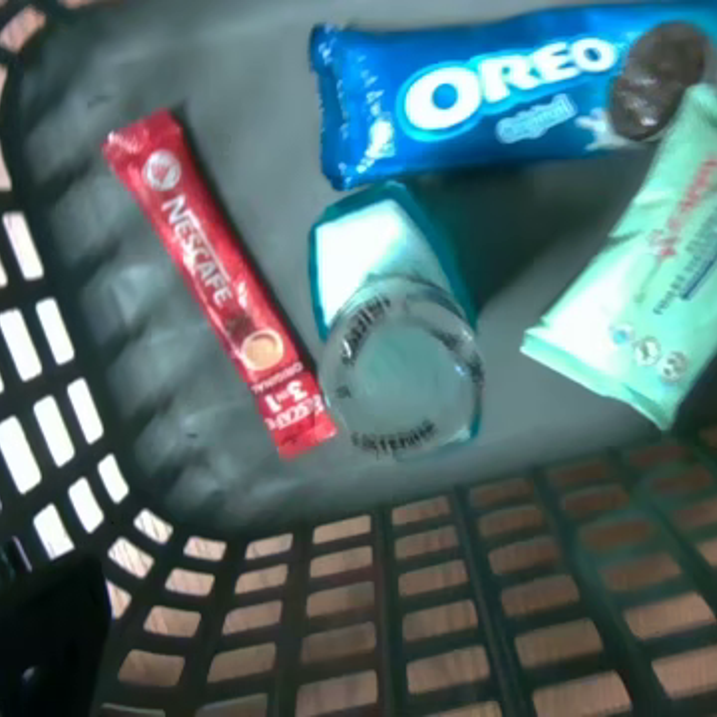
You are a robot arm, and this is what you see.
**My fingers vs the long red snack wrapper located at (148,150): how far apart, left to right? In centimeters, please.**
left: 10.7

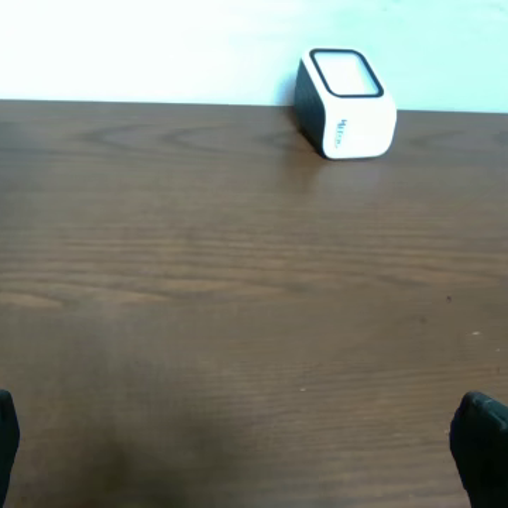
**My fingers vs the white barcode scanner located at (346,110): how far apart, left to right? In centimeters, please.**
right: 12.0

